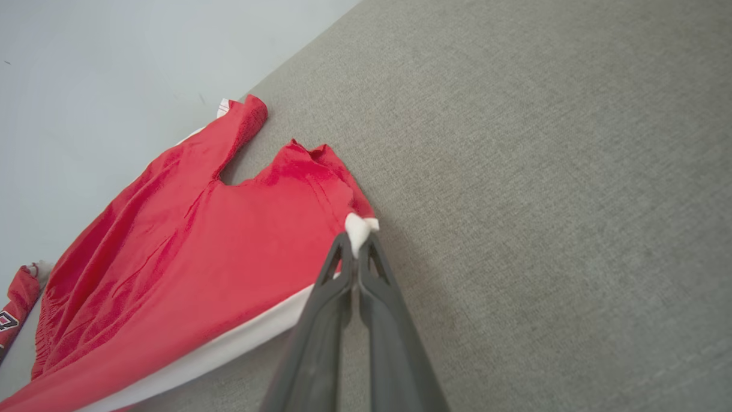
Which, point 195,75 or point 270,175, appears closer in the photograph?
point 270,175

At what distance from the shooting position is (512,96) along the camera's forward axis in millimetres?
164

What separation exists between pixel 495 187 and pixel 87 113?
0.74 metres

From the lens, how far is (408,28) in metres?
0.26

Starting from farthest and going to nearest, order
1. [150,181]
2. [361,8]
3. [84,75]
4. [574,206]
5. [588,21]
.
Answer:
[84,75] > [361,8] > [150,181] > [588,21] > [574,206]

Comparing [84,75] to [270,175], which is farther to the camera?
[84,75]

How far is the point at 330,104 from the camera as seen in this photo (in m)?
0.25

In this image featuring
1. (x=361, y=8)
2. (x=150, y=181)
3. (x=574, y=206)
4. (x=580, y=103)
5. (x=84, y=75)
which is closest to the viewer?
(x=574, y=206)

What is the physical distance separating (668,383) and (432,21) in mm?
269

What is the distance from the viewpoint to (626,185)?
0.379 feet

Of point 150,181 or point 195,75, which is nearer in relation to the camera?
point 150,181

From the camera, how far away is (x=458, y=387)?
0.12 metres

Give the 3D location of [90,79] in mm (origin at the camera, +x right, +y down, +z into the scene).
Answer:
(-499, -229, 510)

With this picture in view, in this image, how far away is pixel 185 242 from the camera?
0.758 feet

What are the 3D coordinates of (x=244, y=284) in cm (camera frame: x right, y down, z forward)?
(-7.5, 4.9, 18.0)

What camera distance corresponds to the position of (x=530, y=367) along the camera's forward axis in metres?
0.11

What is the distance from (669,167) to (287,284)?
7.21 inches

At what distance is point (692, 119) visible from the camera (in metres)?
0.11

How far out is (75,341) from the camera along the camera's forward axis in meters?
0.23

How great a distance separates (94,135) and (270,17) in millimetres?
425

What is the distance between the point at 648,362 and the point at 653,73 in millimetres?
126

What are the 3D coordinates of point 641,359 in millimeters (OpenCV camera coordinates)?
(92, 51, 94)

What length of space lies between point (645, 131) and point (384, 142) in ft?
0.43
